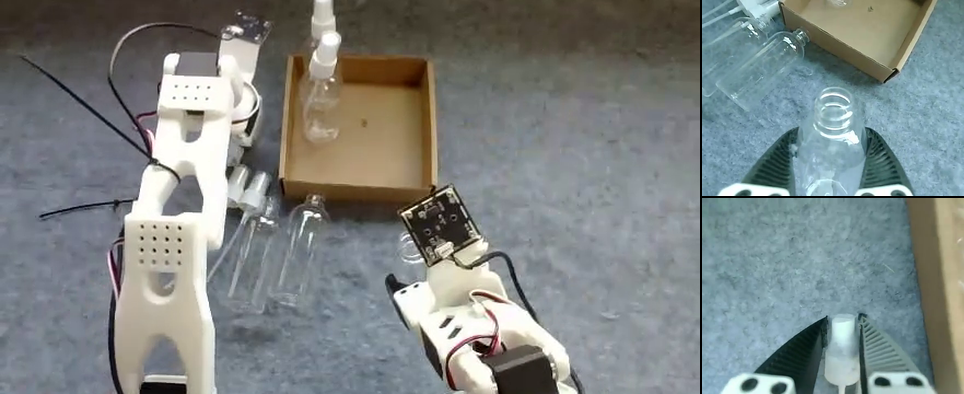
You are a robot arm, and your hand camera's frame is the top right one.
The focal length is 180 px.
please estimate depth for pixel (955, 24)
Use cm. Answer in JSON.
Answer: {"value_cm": 27.6}
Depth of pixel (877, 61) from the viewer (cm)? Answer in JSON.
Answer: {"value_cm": 23.9}
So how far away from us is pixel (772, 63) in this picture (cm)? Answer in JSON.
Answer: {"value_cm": 22.3}
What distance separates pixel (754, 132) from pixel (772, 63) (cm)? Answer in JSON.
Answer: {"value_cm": 8.4}
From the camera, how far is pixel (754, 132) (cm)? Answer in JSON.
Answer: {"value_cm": 19.9}
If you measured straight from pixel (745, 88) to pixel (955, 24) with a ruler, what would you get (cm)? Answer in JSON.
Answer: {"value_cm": 30.5}
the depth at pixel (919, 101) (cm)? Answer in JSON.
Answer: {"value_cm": 23.2}
